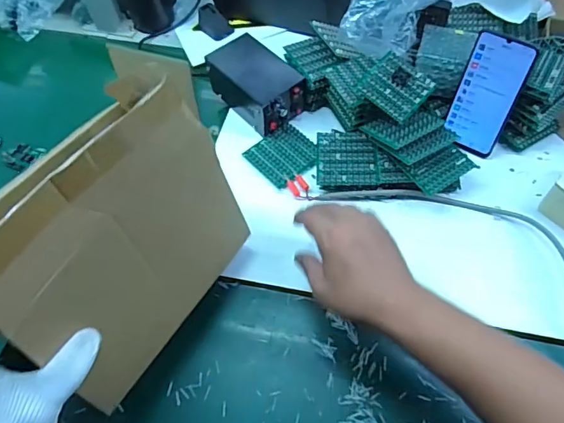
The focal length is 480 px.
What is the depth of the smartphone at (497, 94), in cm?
63.4
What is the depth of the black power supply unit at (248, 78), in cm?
70.6
